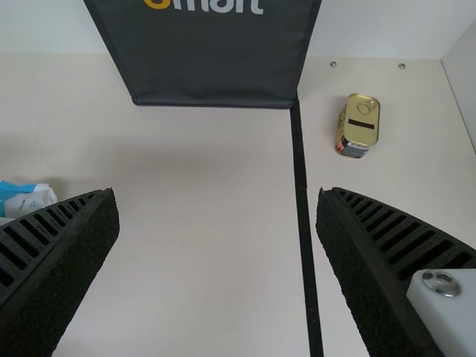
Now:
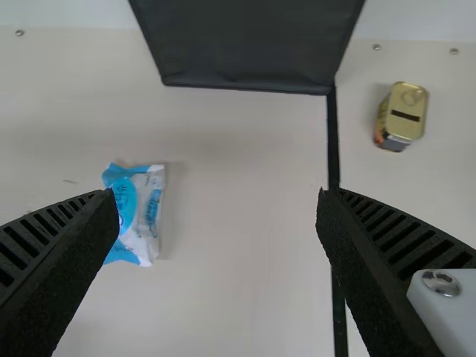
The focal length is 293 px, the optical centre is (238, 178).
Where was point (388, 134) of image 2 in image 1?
[347, 141]
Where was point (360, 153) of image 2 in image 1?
[323, 161]
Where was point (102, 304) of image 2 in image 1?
[76, 324]
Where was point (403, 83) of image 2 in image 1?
[357, 95]
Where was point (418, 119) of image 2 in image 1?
[372, 127]
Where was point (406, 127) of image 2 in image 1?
[363, 134]
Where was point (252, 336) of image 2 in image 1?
[230, 343]
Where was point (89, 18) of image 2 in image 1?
[59, 43]
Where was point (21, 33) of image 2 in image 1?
out of view
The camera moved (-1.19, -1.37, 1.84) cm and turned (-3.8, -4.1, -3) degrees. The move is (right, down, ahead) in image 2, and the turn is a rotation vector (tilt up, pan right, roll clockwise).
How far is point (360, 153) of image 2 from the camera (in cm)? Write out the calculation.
Same point in image 1: (323, 161)
Lens distortion: small
With the camera's turn undone = (323, 161) rotated by (3.8, 4.1, 3) degrees = (348, 146)
Parallax in x = 348 − 360 = -12 px
Pixels from centre = 348 − 238 = 110 px
Depth = (focal length × move right − pixels from centre × move ahead) ÷ parallax = (293 × (-1.19) − 110 × 1.84) ÷ (-12) = (-348.67 − 202.4) ÷ (-12) = -551.07 ÷ (-12) = 45.9 cm
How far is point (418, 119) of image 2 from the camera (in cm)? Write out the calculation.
Same point in image 1: (372, 127)
Lens distortion: small
With the camera's turn undone = (372, 127) rotated by (3.8, 4.1, 3) degrees = (403, 112)
Parallax in x = 403 − 418 = -15 px
Pixels from centre = 403 − 238 = 165 px
Depth = (focal length × move right − pixels from centre × move ahead) ÷ parallax = (293 × (-1.19) − 165 × 1.84) ÷ (-15) = (-348.67 − 303.6) ÷ (-15) = -652.27 ÷ (-15) = 43.5 cm
